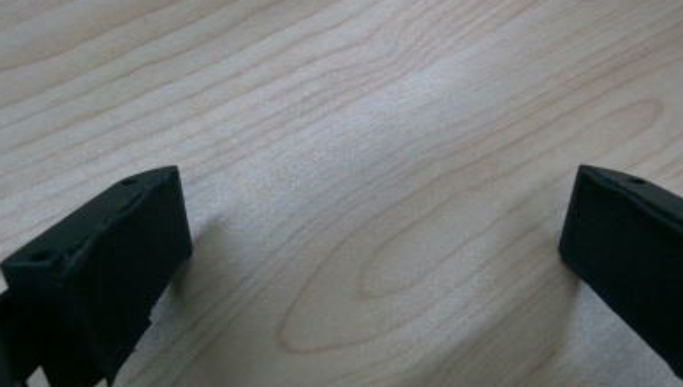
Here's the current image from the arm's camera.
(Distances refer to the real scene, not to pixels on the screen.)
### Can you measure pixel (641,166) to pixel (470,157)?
Around 4.8cm.

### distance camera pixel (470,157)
Around 10.5cm.

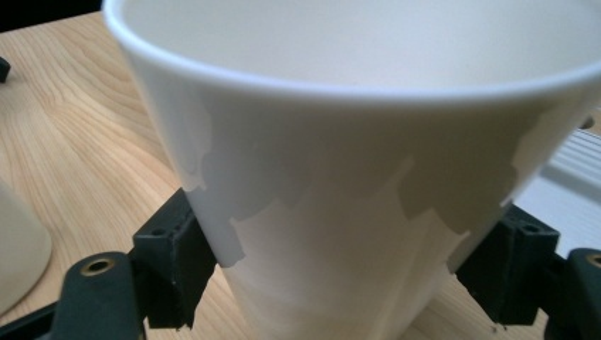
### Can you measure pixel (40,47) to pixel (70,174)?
Around 24.6cm.

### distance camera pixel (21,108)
Around 27.7cm.

